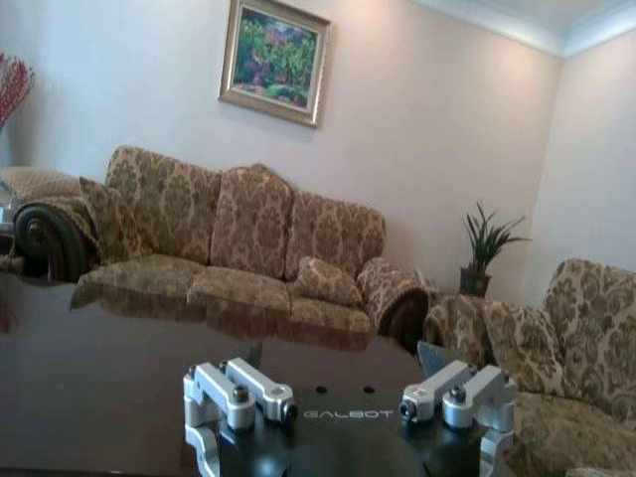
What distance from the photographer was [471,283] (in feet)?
9.10

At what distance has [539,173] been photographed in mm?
3081

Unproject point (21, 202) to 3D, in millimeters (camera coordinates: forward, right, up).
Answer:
(1840, -1700, 178)

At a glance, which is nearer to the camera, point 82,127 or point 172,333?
point 172,333

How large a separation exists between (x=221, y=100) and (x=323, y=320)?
1.60m

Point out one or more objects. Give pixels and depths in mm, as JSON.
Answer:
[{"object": "potted plant", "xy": [484, 249], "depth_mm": 2785}, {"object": "sofa", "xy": [238, 239], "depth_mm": 2341}]

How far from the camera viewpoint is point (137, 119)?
2.48 metres

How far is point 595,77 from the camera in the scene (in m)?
2.69

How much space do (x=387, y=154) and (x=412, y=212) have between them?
45.4cm

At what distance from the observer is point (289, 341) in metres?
1.26

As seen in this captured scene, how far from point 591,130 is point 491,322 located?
6.578 ft

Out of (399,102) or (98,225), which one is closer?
(98,225)

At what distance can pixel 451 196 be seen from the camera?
294.6 centimetres

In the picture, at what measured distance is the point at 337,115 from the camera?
2.72 metres

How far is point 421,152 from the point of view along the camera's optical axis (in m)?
2.87

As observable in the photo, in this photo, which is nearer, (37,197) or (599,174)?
(37,197)

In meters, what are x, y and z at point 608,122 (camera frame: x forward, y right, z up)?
(2.541, 2.307, 0.722)

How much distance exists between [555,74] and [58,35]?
13.733 feet
